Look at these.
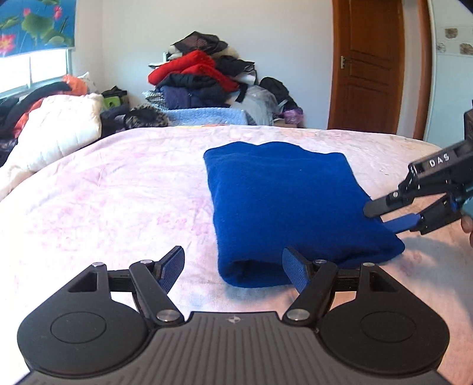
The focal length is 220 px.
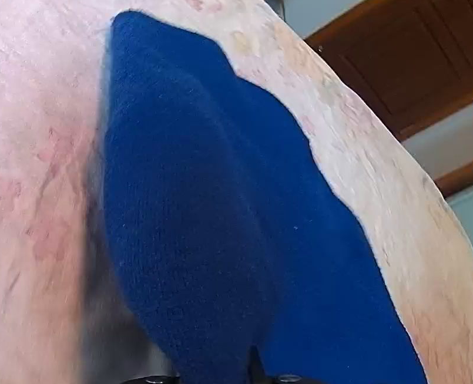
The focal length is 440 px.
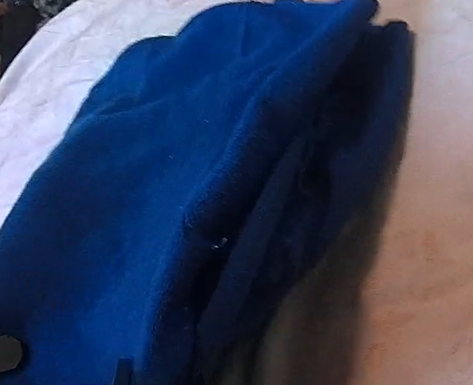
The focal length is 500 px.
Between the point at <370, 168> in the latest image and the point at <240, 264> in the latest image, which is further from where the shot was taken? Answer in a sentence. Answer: The point at <370, 168> in the latest image lies farther out.
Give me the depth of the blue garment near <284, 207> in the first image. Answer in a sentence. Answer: The blue garment near <284, 207> in the first image sits about 8.4 inches away.
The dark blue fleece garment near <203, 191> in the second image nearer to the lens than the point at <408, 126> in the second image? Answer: yes
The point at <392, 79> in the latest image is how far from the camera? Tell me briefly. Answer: Depth: 8.3 inches.
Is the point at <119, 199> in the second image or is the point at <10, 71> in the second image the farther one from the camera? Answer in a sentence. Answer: I'd go with the point at <10, 71> in the second image.
